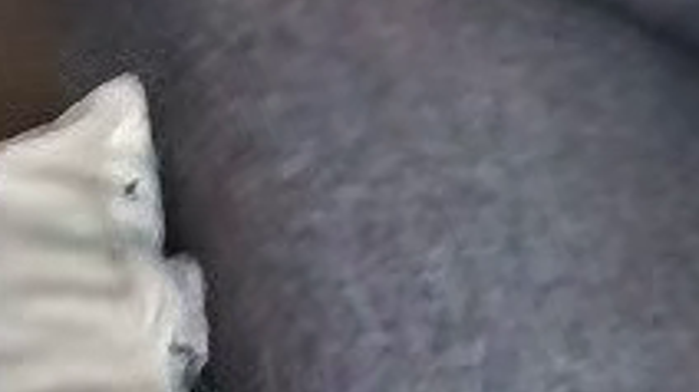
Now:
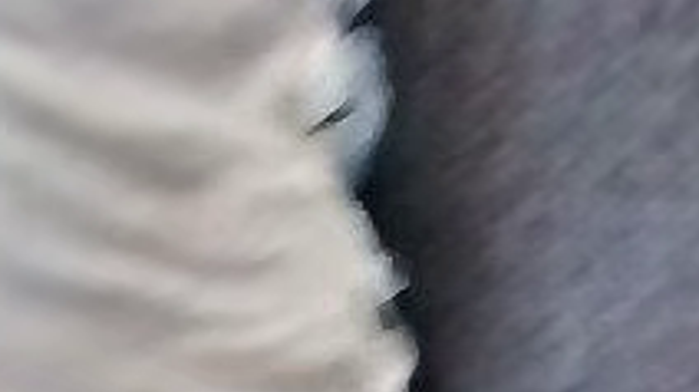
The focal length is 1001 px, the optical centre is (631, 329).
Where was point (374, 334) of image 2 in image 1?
out of view
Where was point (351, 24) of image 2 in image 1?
out of view
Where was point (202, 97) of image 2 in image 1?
out of view
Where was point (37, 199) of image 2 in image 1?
out of view
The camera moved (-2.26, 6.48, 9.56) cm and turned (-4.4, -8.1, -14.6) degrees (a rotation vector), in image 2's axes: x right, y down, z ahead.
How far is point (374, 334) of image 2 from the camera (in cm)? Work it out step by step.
In image 1: out of view, so can't triangulate
Estimated depth ≈ 29.7 cm
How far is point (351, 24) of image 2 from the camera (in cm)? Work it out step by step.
In image 1: out of view, so can't triangulate
Estimated depth ≈ 36.6 cm
